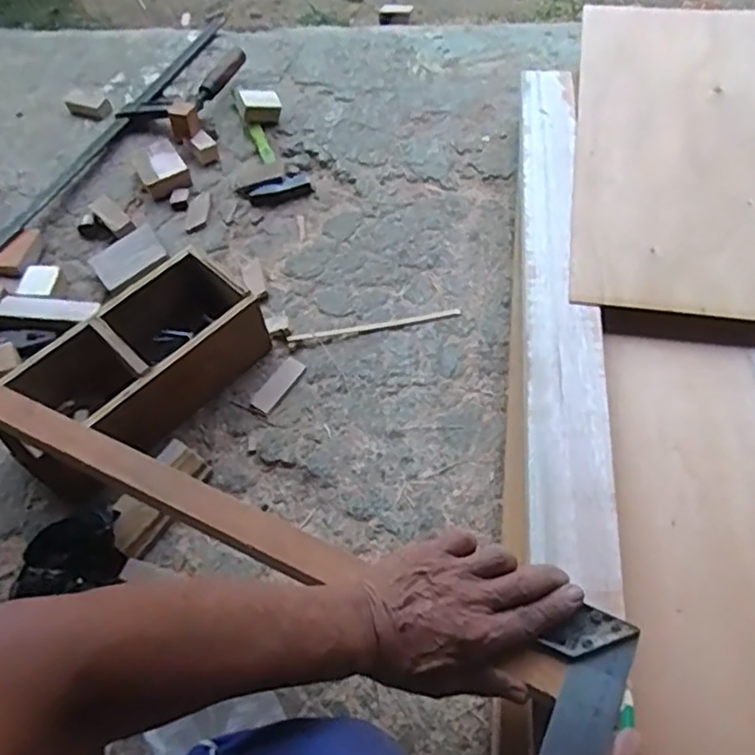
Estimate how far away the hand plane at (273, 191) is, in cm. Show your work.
Opposite edges: (246, 199), (310, 179)
True size ≈ 9.9 cm
Size in pixels = √((310 − 246)² + (199 − 179)²) = 67 px
Focal length ≈ 660 px
Depth = focal length × true size ÷ size in pixels = 660 × 9.9 ÷ 67 = 97.5 cm
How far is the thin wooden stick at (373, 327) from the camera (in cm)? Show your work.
Opposite edges: (287, 341), (461, 313)
True size ≈ 22.2 cm
Size in pixels = √((461 − 287)² + (341 − 313)²) = 176 px
Depth = focal length × true size ÷ size in pixels = 660 × 22.2 ÷ 176 = 83.2 cm
